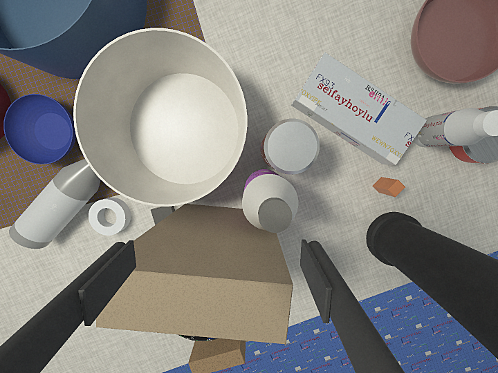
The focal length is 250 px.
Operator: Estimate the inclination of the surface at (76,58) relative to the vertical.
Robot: 0 deg
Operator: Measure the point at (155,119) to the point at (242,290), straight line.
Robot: 32 cm
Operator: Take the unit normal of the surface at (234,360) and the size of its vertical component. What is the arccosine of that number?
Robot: 0 deg
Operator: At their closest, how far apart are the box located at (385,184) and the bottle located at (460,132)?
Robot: 8 cm
